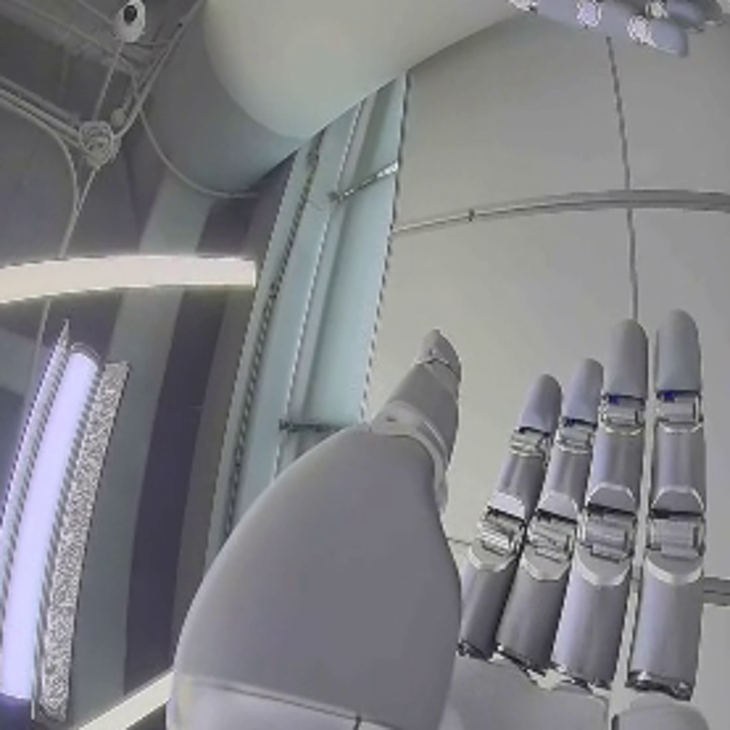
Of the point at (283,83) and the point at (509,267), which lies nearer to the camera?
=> point at (509,267)
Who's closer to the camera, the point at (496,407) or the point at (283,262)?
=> point at (496,407)
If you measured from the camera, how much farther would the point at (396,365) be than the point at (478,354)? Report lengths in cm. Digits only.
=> 18
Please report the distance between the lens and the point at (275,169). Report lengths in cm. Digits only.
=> 206
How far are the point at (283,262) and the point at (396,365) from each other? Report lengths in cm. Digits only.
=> 102
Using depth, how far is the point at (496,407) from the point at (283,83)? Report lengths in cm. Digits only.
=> 145
